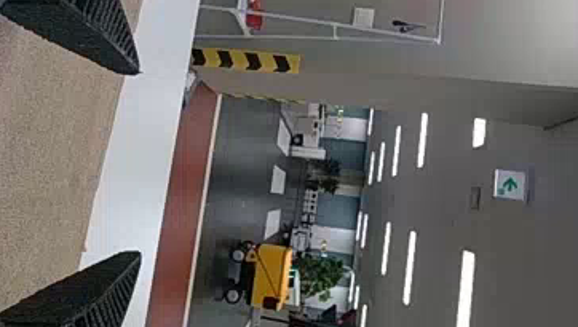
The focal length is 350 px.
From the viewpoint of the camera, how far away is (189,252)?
2919 mm

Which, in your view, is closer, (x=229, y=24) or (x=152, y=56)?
(x=152, y=56)

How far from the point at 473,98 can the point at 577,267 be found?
49.57 inches

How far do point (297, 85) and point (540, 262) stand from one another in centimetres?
223.3

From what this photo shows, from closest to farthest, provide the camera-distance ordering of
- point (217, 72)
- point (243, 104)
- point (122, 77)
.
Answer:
point (122, 77)
point (217, 72)
point (243, 104)

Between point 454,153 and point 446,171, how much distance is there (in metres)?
0.359

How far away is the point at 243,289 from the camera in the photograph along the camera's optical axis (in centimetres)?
430.8

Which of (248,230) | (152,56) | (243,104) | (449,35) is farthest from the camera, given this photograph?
(248,230)

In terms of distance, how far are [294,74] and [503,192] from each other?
77.68 inches

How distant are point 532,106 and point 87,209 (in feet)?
8.870

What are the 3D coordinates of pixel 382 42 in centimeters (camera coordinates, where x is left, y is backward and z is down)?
(-53.6, -200.6, -70.1)

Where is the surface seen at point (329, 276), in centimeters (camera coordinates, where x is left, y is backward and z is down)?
(-105.9, -917.0, 298.3)

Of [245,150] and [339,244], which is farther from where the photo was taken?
[339,244]

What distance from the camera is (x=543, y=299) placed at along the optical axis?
2532 millimetres

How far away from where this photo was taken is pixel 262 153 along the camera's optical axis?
5.596 m

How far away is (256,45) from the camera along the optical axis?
2.214 metres

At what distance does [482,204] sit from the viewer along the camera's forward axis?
368.0 cm

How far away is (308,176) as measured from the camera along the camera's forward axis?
14.127 metres

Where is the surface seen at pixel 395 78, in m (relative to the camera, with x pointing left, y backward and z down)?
(-0.657, -2.170, -0.527)

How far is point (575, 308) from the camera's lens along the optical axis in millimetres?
2226

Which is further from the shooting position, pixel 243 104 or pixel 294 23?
pixel 243 104

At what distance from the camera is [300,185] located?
498.94 inches

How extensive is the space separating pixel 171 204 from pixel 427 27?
2041mm
